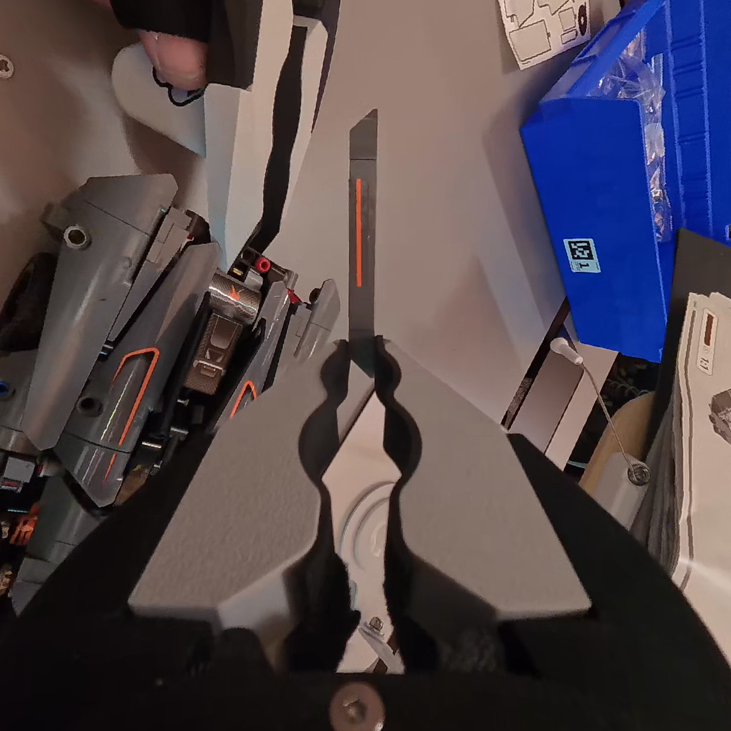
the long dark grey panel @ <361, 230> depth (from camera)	14.0 centimeters.
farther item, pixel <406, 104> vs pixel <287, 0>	Pixel <406, 104>.
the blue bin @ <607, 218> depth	42.2 centimeters.
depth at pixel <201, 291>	18.2 centimeters.
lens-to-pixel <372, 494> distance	36.1 centimeters.
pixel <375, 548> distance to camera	36.7 centimeters.
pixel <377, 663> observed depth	40.5 centimeters.
